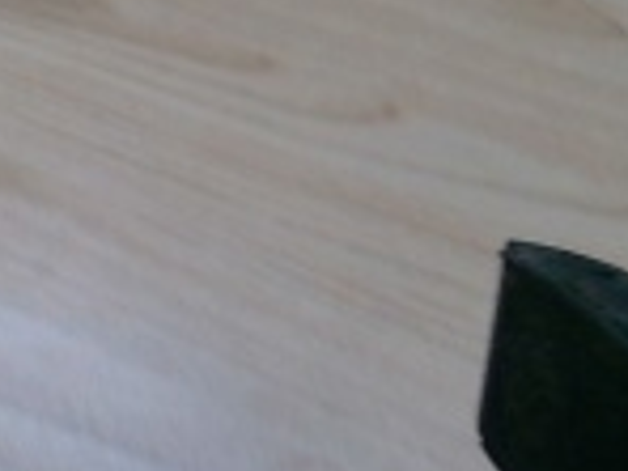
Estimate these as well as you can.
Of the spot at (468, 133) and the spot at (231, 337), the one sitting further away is the spot at (468, 133).
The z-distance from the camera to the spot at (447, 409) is 0.184 m.
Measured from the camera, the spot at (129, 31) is 0.233 m away.
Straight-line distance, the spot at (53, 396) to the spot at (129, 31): 0.105 m.
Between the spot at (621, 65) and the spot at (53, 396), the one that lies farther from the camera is the spot at (621, 65).
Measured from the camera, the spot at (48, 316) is 0.177 m away.
